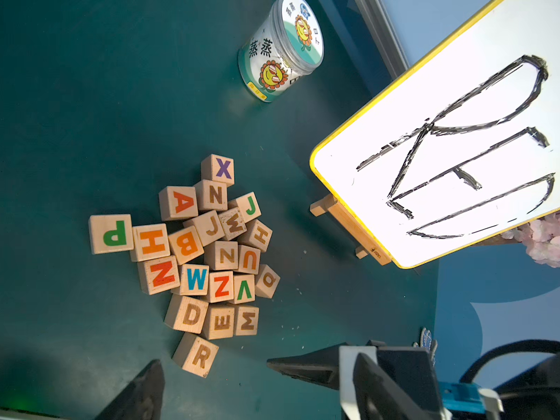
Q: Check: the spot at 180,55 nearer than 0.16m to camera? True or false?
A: False.
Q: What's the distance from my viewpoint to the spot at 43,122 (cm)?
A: 18.3cm.
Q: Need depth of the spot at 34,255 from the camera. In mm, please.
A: 165mm.
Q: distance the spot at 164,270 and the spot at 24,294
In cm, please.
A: 10.2cm.
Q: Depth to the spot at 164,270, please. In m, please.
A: 0.206m.
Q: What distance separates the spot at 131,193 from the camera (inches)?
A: 8.7in.
